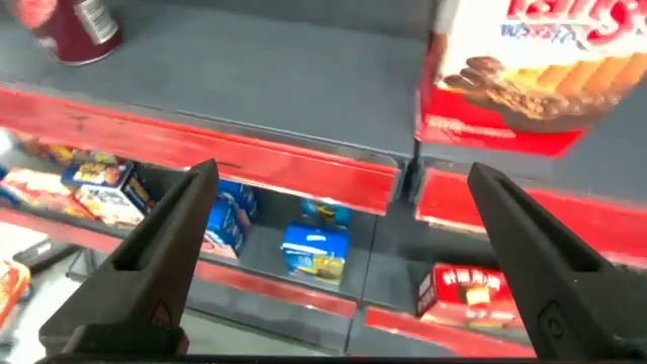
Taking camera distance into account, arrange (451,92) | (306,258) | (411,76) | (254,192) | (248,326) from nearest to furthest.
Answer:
(451,92) → (411,76) → (306,258) → (254,192) → (248,326)

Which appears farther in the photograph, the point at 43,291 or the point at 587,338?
the point at 43,291

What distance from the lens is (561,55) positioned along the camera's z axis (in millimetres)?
162

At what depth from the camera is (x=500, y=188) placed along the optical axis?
0.105 m

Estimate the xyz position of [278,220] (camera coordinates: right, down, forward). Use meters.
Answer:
(-0.083, 0.079, 0.650)

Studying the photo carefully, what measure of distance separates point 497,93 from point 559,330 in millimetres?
146

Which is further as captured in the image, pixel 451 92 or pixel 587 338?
pixel 451 92

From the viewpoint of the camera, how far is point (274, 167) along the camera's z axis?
9.90 inches

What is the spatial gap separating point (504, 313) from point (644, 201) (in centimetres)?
32.1

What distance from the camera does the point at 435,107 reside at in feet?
0.672

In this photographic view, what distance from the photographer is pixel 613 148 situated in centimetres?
22.8

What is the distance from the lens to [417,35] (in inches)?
12.02

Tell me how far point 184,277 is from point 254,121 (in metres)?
0.174

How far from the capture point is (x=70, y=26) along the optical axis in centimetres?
27.2

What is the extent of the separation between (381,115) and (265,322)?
0.799 m

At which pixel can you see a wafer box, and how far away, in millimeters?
(526, 71), 172 millimeters

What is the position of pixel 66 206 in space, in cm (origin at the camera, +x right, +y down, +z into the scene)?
(-48.9, 5.0, 63.3)

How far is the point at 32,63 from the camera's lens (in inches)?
11.54
